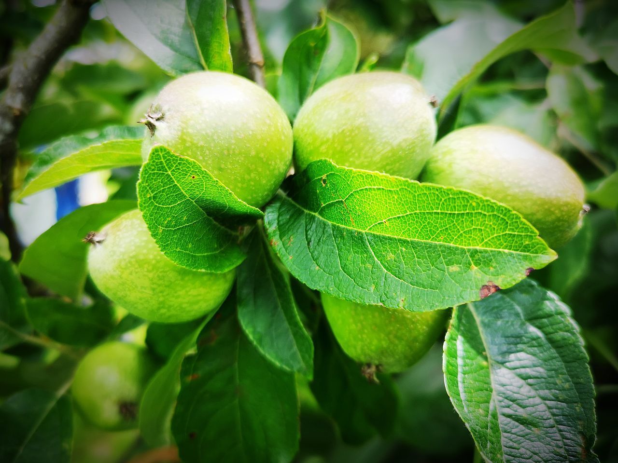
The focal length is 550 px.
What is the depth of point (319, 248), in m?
0.155
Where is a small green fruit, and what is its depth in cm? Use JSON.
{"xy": [512, 177], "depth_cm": 16.4}
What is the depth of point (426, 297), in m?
0.142
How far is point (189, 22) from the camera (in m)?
0.185
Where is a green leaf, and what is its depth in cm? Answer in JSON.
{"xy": [398, 239], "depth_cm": 14.5}
